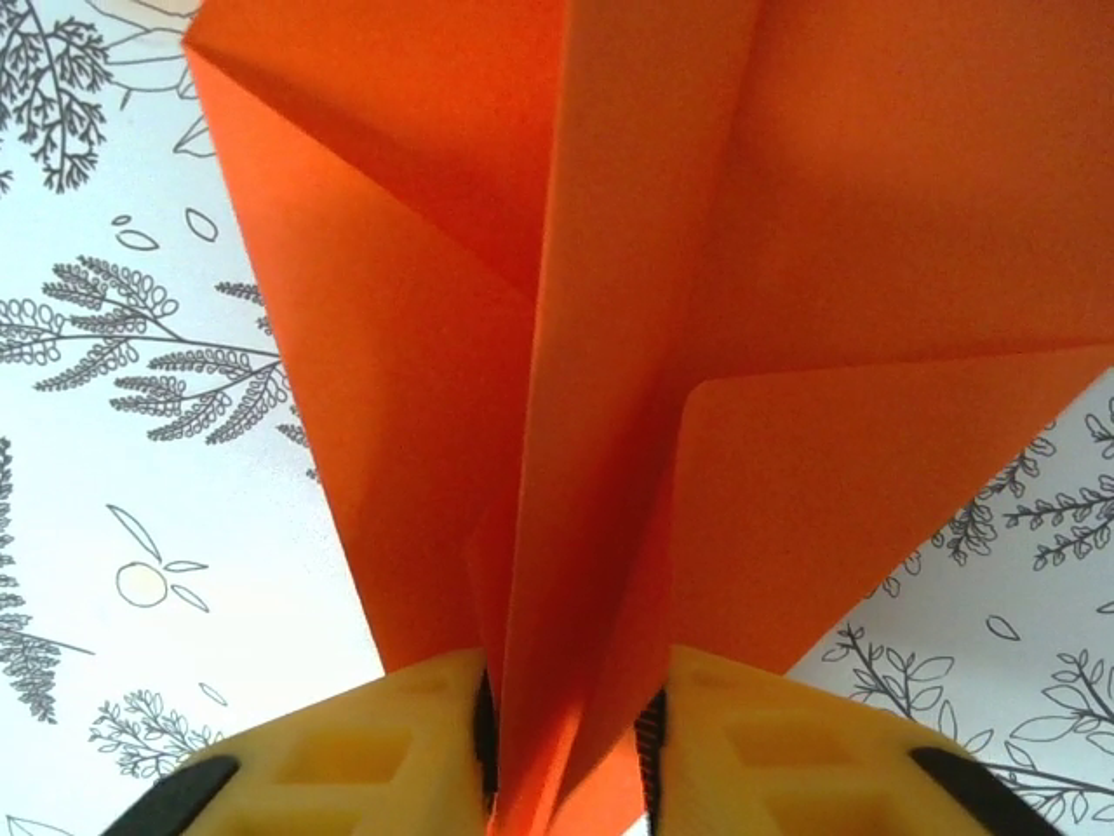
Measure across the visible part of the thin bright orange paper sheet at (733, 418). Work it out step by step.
Real span ≈ 9.8 cm
Edges: (305, 418), (1050, 418)
Span in pixels = 1050 − 305 = 745 px
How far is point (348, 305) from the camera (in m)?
0.09
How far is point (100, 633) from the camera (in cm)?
11.1
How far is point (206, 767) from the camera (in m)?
0.06
